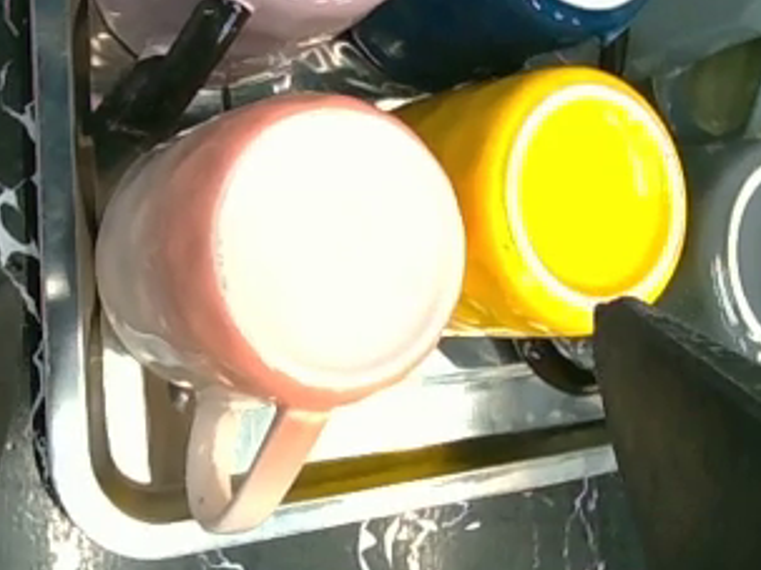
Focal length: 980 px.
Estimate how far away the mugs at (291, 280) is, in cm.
25.1
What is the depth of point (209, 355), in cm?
24.5
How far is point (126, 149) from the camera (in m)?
0.317
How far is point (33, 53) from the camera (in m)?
0.300
